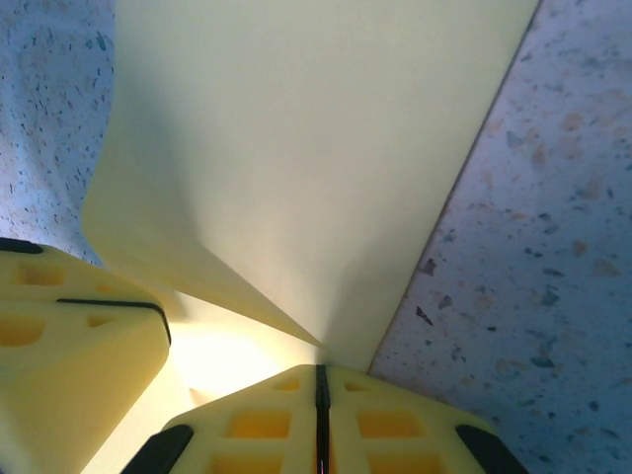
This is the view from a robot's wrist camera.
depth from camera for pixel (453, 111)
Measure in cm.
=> 6.2 centimeters.
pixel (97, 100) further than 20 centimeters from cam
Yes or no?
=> No
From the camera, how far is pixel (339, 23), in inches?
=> It's 2.7 inches away.
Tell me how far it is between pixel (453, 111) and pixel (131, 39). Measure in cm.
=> Estimated: 8.4 centimeters.
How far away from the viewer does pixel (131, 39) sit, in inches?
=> 3.9 inches from the camera.
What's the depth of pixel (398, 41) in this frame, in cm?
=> Close to 6.4 centimeters.
